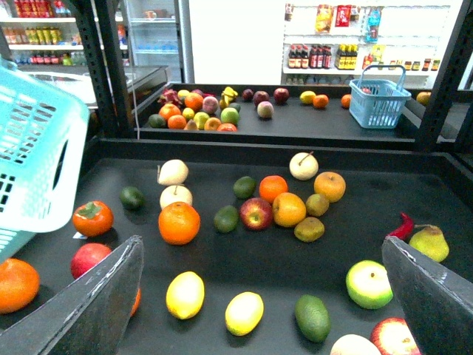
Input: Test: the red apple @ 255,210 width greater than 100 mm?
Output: no
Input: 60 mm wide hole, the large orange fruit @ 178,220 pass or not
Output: no
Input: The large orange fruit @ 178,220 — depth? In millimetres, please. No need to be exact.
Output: around 655 mm
